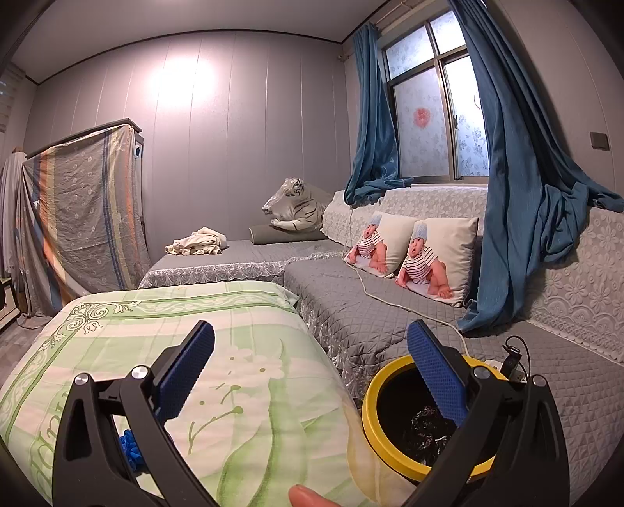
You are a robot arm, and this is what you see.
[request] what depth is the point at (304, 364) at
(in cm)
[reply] 36.5 centimeters
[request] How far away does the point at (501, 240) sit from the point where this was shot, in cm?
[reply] 73.8 centimeters
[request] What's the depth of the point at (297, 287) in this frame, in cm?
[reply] 124.6 centimeters
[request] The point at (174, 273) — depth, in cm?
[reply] 131.7 centimeters
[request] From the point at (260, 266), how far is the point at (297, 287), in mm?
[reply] 375 millimeters
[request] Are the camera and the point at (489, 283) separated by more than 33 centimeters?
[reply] Yes
